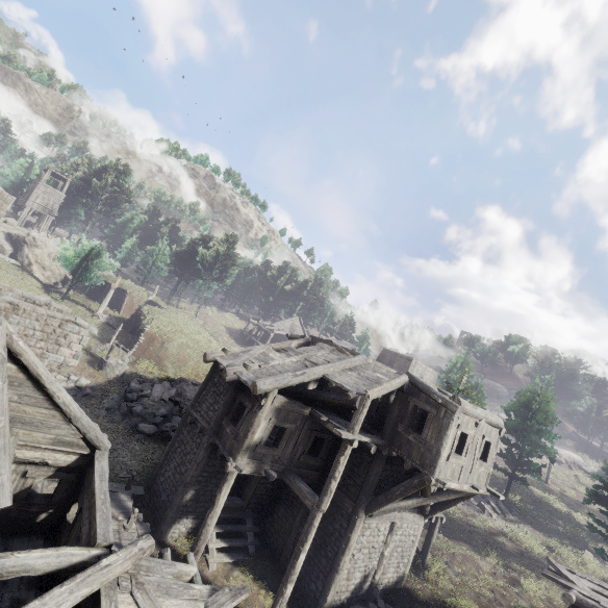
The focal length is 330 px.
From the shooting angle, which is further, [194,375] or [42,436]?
[194,375]

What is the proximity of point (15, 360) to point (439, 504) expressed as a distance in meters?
17.8

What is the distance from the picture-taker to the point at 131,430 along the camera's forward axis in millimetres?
19519

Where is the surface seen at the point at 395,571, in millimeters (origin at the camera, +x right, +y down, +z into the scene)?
(4179, 12329, 15533)

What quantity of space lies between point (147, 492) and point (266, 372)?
8.41 meters

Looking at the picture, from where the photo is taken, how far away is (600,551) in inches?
817

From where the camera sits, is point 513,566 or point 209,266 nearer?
point 513,566

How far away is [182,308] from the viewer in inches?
2059

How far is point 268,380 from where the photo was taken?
13.1m

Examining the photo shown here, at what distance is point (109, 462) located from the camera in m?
16.5

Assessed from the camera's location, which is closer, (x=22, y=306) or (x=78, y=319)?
(x=22, y=306)

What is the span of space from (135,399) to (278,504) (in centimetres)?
1138

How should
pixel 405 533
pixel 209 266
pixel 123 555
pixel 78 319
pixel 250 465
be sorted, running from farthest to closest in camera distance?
pixel 209 266
pixel 78 319
pixel 405 533
pixel 250 465
pixel 123 555

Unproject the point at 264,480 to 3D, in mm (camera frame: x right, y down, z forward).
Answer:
(-1952, 8728, 16503)

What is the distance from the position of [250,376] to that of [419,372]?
1071 inches

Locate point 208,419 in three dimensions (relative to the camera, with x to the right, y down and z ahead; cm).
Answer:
(-438, 527, 1521)

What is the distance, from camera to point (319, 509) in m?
12.3

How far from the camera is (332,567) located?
43.4ft

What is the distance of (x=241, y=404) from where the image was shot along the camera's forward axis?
1448 cm

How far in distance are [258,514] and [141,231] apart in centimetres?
5693

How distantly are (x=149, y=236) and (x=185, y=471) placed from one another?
5511 centimetres

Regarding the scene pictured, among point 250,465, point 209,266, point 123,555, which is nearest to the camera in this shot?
point 123,555

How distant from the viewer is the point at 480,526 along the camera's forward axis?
78.0 feet
